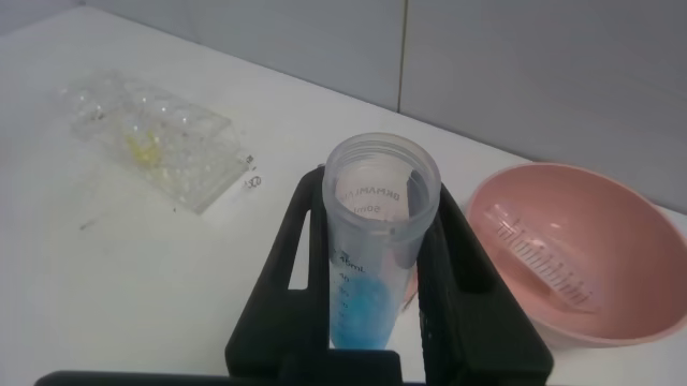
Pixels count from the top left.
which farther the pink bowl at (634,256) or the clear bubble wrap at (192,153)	The clear bubble wrap.
